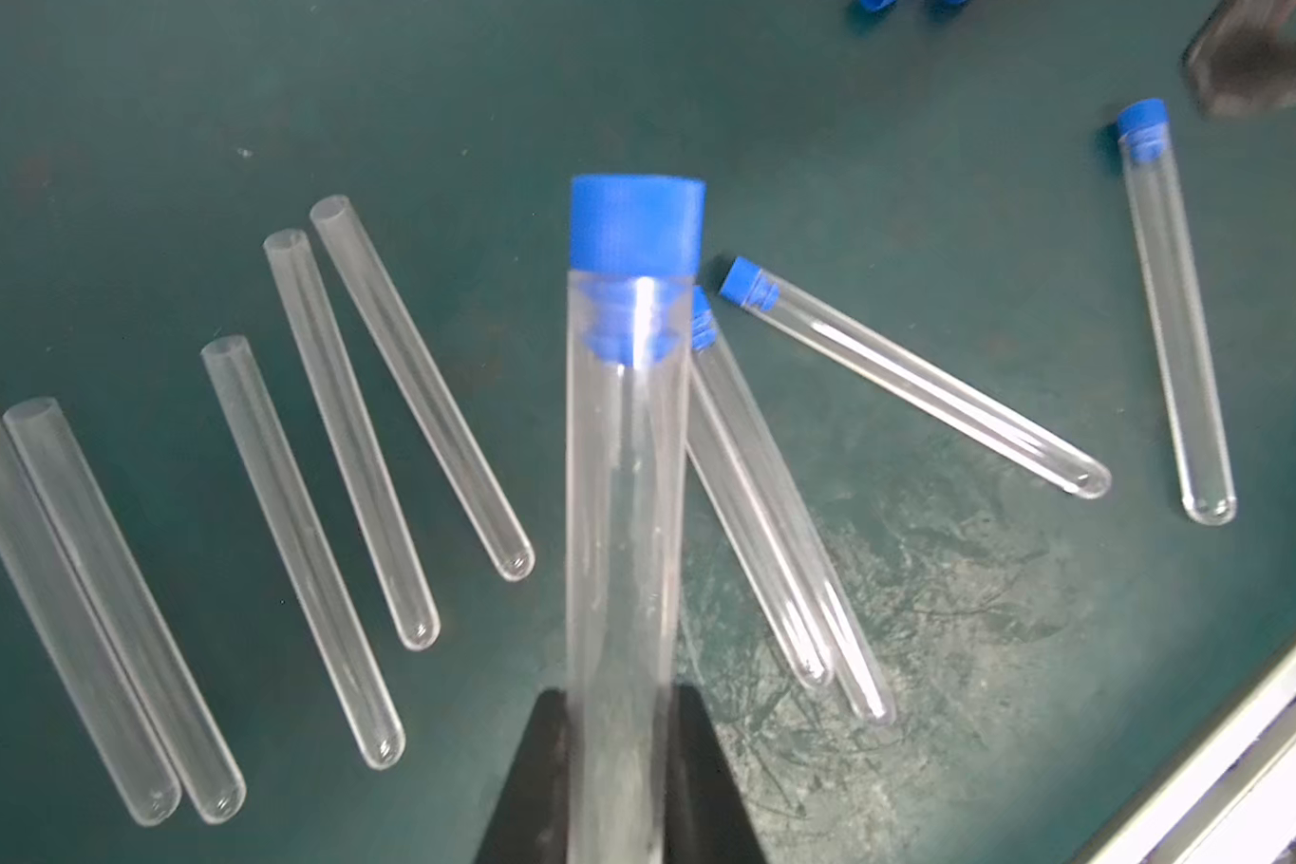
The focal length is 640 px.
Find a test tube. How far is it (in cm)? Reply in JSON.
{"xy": [1158, 213], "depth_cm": 26.4}
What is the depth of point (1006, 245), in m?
0.259
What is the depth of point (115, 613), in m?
0.217
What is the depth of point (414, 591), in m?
0.223
